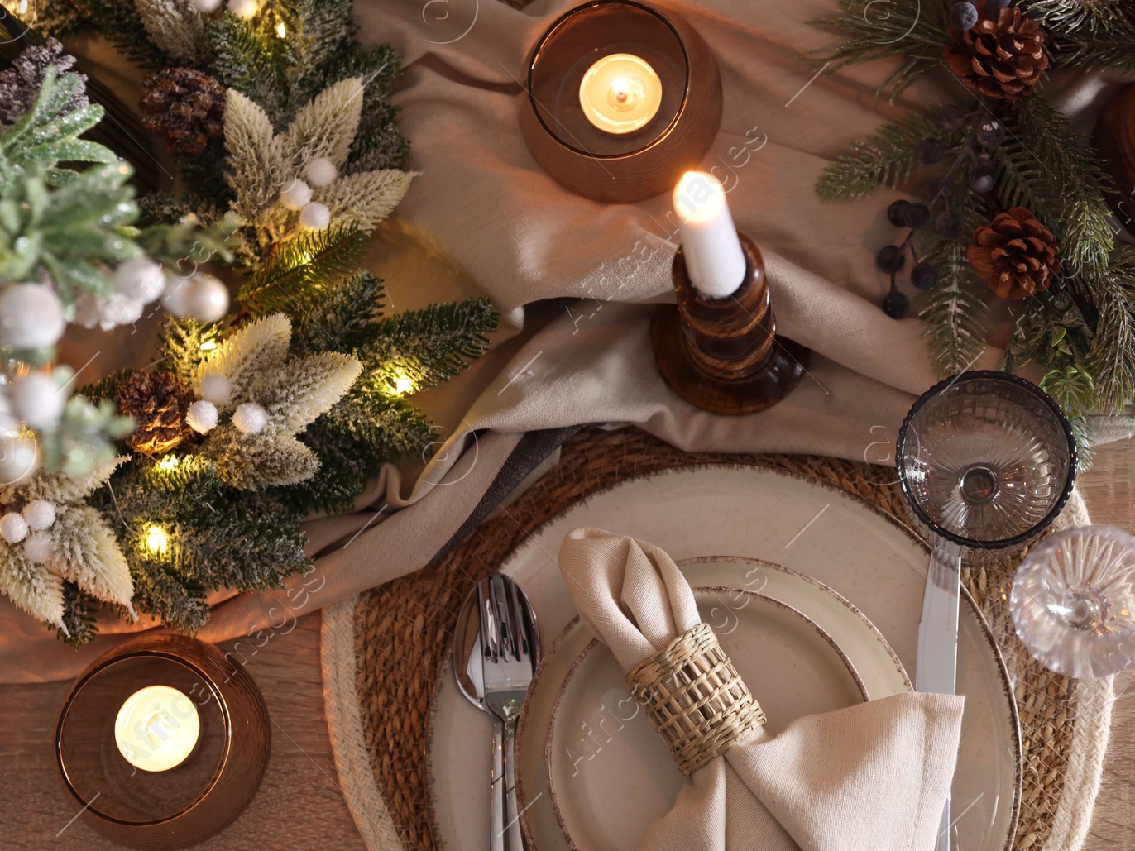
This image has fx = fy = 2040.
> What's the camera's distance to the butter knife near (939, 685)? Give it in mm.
about 934 mm
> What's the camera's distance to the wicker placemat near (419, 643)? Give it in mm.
about 974 mm
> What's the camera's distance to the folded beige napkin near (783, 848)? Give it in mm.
about 885 mm
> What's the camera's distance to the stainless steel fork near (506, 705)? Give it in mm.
about 950 mm
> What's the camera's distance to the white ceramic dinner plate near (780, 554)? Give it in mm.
about 963 mm
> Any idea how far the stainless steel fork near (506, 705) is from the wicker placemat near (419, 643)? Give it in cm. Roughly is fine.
about 5 cm
